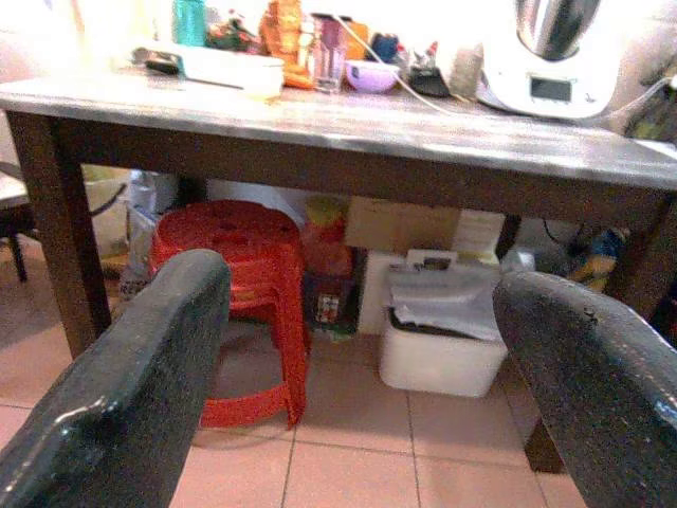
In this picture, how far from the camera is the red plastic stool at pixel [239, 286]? 29.7 inches
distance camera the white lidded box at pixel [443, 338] 38.4 inches
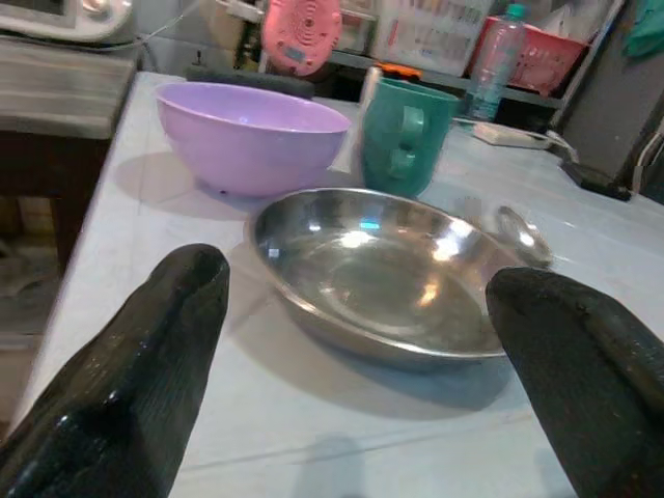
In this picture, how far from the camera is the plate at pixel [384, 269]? 10.2 inches
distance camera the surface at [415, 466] 5.9 inches
